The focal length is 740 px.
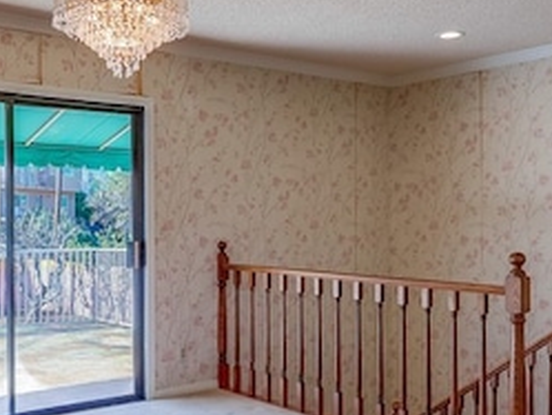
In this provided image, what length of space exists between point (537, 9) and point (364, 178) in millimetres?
2251

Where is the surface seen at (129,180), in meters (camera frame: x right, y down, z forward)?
(-1.00, -0.18, 5.00)

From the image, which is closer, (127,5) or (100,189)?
(127,5)

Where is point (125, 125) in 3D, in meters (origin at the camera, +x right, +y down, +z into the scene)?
(-1.03, -0.55, 4.98)

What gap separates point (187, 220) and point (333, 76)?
1.83 metres

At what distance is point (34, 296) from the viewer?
15.4 feet

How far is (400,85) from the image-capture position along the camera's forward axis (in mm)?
6407

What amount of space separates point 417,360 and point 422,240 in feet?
3.44

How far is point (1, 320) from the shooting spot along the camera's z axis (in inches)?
176

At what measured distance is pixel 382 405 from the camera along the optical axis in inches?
164

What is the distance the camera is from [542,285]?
5.46 metres

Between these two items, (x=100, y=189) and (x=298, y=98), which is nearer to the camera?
(x=100, y=189)

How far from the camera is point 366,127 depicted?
20.8 feet

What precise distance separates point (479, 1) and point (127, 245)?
268cm

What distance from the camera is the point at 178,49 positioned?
5.10 m

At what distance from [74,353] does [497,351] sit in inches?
126

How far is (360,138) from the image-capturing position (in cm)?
628

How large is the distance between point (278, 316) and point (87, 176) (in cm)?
183

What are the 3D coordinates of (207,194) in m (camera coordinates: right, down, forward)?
(-0.50, -0.09, 5.28)

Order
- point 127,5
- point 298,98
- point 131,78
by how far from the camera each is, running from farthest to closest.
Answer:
1. point 298,98
2. point 131,78
3. point 127,5

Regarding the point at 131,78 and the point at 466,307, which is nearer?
the point at 131,78

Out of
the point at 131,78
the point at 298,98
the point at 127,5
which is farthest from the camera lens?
the point at 298,98

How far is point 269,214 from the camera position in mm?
5635
